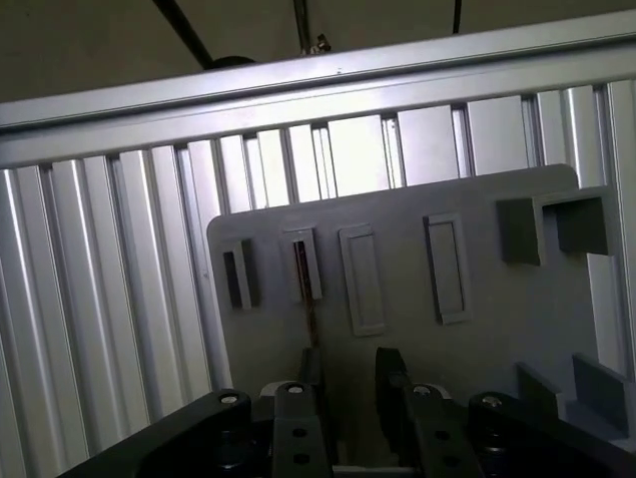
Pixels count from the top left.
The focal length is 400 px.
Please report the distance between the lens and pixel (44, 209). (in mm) About 228 millimetres
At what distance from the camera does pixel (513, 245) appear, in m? About 0.203 metres
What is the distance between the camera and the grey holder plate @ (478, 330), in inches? About 8.6 inches
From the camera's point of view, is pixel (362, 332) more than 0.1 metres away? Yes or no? Yes
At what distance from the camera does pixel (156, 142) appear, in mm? About 225 millimetres
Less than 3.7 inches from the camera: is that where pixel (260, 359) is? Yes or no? No
